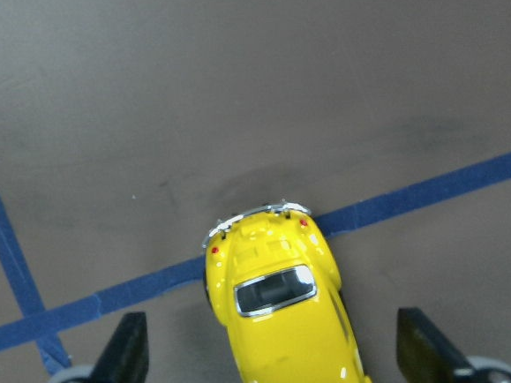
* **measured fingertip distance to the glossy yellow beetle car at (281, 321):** 3 cm
